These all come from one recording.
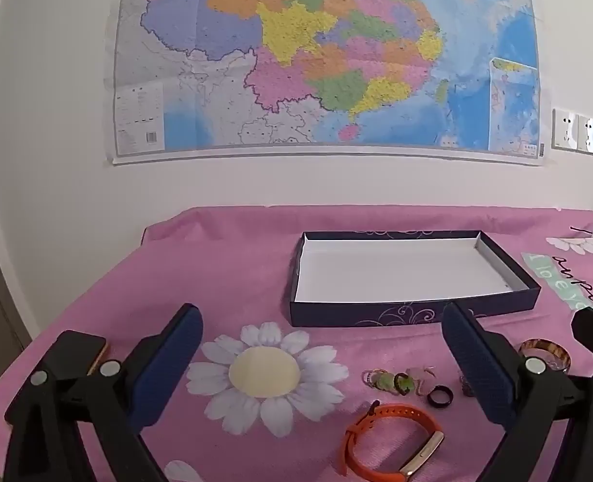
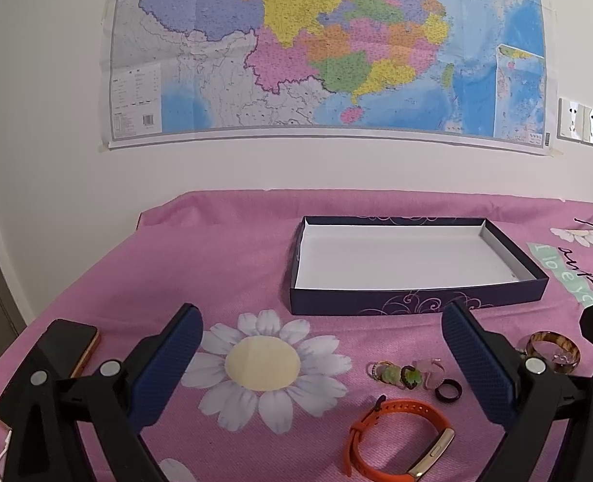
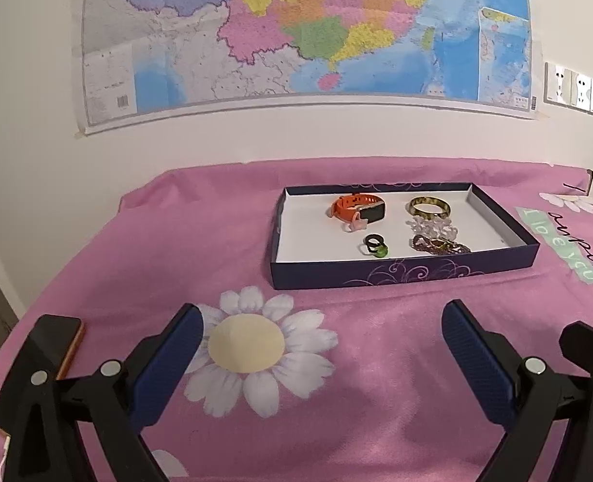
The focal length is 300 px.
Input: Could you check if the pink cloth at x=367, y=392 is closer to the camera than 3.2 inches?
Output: No.
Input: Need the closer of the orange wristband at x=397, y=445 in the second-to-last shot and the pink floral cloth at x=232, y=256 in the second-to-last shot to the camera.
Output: The orange wristband.
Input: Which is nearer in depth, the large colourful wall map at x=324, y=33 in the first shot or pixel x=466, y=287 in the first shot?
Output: Pixel x=466, y=287 in the first shot.
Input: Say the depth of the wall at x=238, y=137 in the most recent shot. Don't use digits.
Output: Nineteen inches.
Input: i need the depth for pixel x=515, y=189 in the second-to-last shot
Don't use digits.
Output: Nineteen inches.
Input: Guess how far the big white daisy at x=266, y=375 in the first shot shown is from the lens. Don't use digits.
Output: Ten inches.
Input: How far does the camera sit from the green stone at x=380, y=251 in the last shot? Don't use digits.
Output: Twelve inches.
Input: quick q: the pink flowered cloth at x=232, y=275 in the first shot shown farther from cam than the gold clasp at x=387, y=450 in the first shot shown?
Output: Yes.
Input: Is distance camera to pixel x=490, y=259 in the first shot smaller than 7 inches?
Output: No.
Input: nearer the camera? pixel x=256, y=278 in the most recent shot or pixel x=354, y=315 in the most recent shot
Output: Pixel x=354, y=315 in the most recent shot.
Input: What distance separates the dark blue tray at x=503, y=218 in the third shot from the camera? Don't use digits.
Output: Thirteen inches.
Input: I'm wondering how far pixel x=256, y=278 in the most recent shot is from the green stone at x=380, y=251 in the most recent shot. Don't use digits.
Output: Five inches.
